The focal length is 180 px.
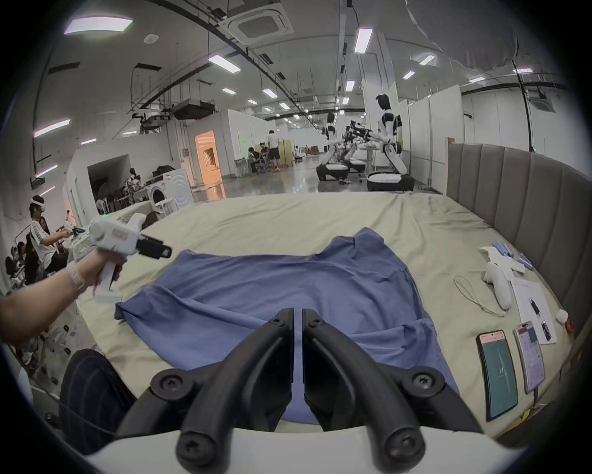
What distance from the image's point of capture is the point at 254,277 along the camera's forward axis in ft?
1.231

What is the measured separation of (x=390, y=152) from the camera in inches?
82.74

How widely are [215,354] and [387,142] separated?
2617 mm

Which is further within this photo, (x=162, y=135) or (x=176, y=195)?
(x=162, y=135)

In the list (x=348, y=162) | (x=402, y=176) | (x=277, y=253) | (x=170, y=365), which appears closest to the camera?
(x=170, y=365)

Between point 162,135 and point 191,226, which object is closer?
point 191,226

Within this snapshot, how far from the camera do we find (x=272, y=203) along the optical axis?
3.109 feet

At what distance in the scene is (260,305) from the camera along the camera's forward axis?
1.017 feet

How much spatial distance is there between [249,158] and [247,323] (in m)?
8.025

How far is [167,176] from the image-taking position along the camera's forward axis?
2.205 metres

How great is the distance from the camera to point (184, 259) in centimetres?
46.8

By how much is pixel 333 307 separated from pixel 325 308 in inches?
0.53

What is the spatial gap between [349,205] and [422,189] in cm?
296.8

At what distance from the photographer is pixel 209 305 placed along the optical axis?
0.988 feet

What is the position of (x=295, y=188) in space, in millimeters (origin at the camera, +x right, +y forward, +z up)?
(-2, 3631, 1044)

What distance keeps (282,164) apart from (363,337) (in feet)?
26.561

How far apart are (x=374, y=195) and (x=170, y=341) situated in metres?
1.047

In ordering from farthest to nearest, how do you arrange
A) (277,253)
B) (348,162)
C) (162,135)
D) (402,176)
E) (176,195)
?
(162,135) → (348,162) → (176,195) → (402,176) → (277,253)

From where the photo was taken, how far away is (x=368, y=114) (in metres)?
4.600

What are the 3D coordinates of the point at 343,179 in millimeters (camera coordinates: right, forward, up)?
(1062, 3689, 1296)

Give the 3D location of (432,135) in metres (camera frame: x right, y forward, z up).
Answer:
(2.434, 2.152, 1.813)

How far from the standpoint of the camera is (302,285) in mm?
345
